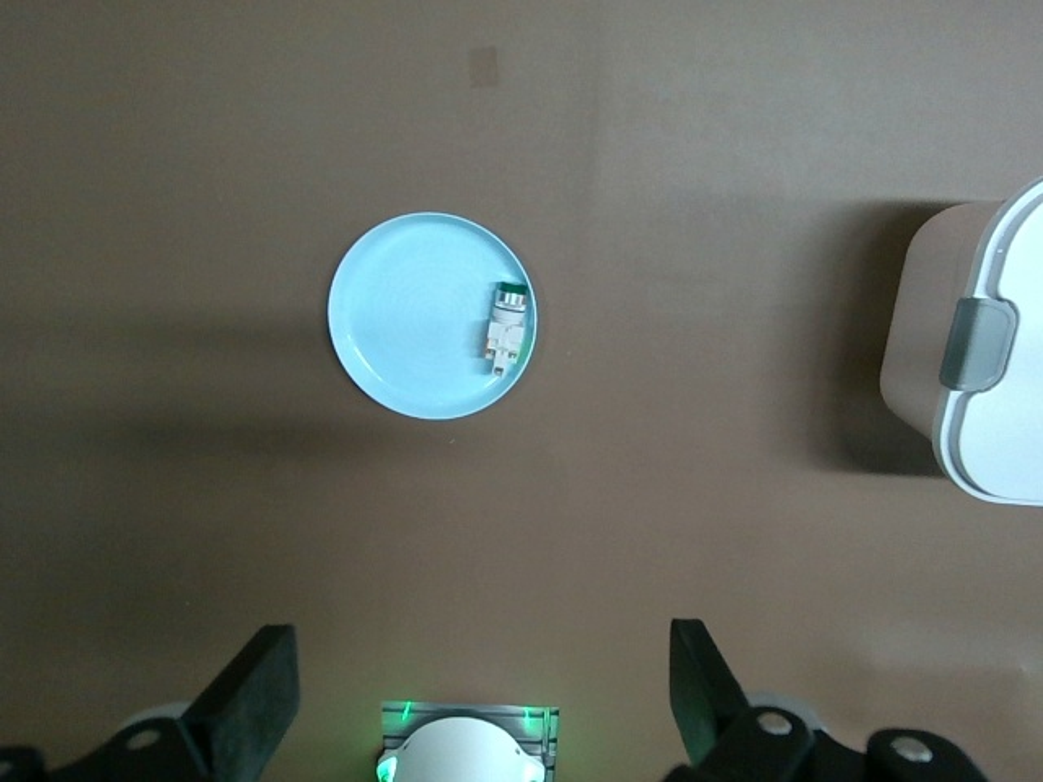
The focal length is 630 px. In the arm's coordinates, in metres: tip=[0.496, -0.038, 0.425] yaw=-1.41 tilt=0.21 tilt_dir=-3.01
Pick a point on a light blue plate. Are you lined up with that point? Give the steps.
Light blue plate: pixel (414, 285)
Going straight down, the gripper lands at: (517, 335)
Error right in the picture: about -0.093 m
Error up in the picture: about 0.040 m
Picture right, in the arm's axes = (cos(yaw), sin(yaw)) = (cos(-1.41), sin(-1.41)) = (0.160, -0.987)
Picture up, in the arm's axes = (-sin(yaw), cos(yaw)) = (0.987, 0.160)
Move = error right * picture right + error up * picture up = -0.093 * (0.160, -0.987) + 0.040 * (0.987, 0.160) = (0.025, 0.098) m
Goal = tip + move = (0.496, -0.038) + (0.025, 0.098) = (0.521, 0.060) m
Length of the move = sqrt(0.025^2 + 0.098^2) = 0.101 m
Lined up (within 0.02 m)? 0.101 >= 0.02, so no
